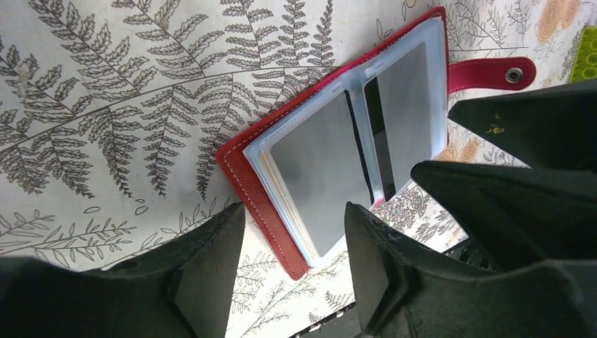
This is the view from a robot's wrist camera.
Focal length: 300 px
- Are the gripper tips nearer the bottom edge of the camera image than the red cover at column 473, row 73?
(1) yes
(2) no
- (1) yes
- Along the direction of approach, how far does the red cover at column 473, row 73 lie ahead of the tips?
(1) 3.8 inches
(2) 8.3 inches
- (1) 3.8 inches
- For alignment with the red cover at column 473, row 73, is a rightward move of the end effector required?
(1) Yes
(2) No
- (1) Yes
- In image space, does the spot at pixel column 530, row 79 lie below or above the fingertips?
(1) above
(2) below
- (1) above
